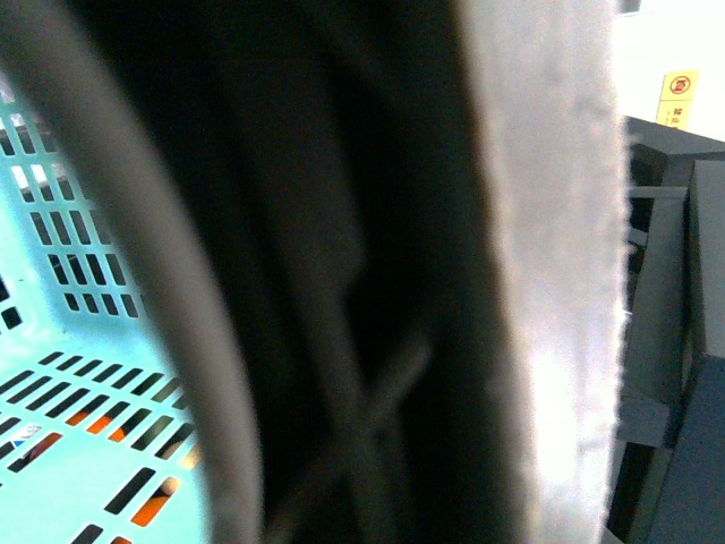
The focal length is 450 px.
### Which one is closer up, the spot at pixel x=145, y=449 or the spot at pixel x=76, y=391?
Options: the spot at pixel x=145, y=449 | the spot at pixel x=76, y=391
the spot at pixel x=145, y=449

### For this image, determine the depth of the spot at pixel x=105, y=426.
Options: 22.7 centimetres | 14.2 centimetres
22.7 centimetres

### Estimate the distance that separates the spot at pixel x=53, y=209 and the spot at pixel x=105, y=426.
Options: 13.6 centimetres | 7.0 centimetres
13.6 centimetres

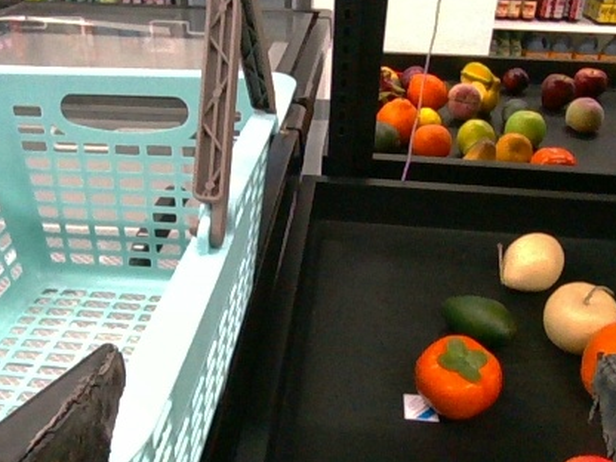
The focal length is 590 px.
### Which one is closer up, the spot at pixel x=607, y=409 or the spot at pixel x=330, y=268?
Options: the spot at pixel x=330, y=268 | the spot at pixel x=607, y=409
the spot at pixel x=607, y=409

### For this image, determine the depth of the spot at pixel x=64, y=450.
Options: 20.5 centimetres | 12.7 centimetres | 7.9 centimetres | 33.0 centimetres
7.9 centimetres

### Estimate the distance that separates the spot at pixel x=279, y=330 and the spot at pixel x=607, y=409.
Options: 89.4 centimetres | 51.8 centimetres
51.8 centimetres

